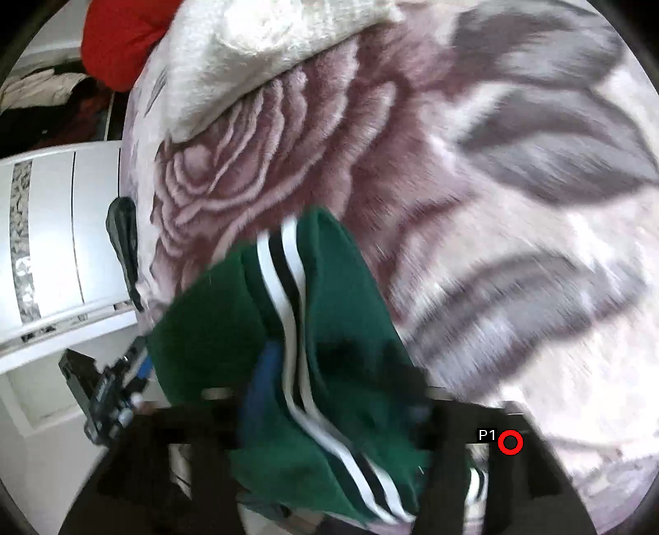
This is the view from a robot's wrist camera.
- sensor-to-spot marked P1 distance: 5.3 cm
